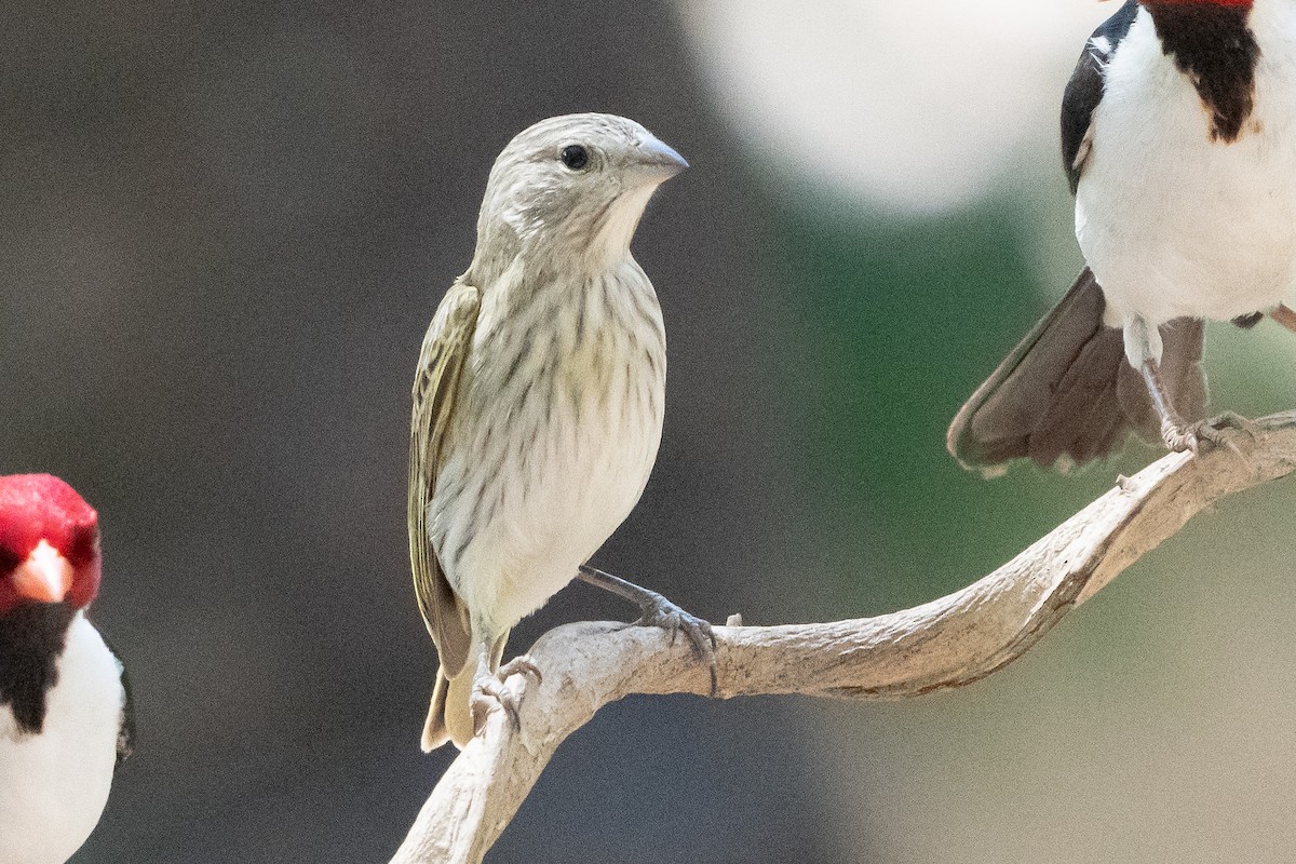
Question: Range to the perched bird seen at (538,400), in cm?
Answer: The distance between the lens and the perched bird seen at (538,400) is 36.1 cm.

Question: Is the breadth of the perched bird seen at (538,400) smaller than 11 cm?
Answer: yes

